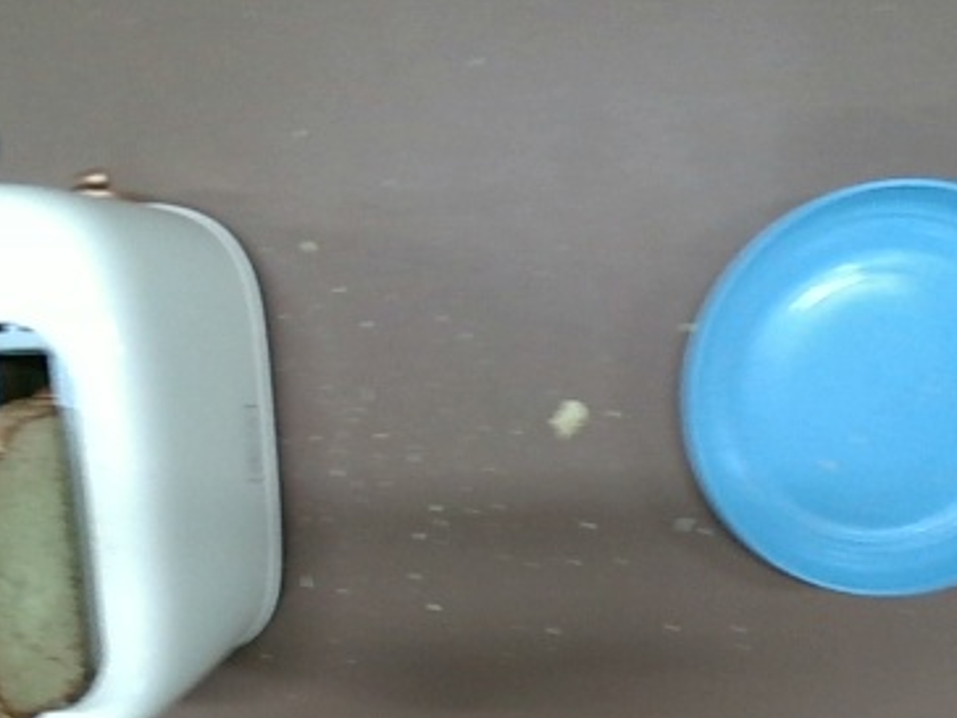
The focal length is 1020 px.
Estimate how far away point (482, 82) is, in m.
0.495
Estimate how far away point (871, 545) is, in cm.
51.6
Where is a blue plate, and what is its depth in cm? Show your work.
Location: (900, 369)
Edges: (897, 182), (897, 593)
Size in pixels = 593 - 182 = 411 px
True size ≈ 19.9 cm
Distance = focal length * true size / size in pixels = 1020 * 19.9 / 411 = 49.4 cm
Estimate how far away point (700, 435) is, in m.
0.501
